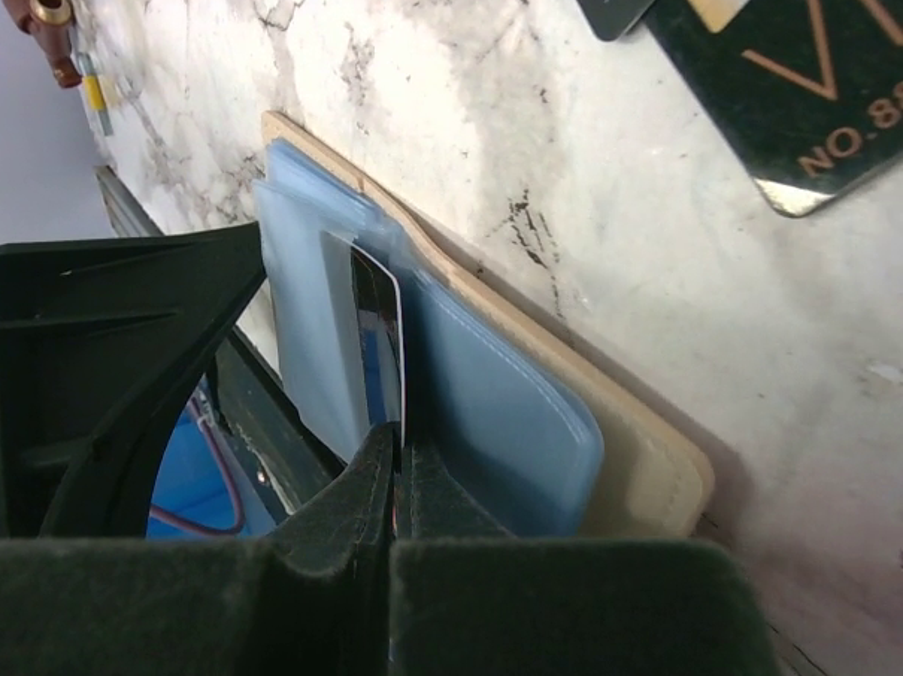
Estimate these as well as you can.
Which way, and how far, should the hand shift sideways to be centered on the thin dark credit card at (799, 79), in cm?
4.3 centimetres to the right.
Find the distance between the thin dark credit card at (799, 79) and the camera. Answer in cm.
Approx. 5.8 centimetres.
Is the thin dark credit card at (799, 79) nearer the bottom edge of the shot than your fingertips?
No.
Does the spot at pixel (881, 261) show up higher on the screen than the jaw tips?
Yes.
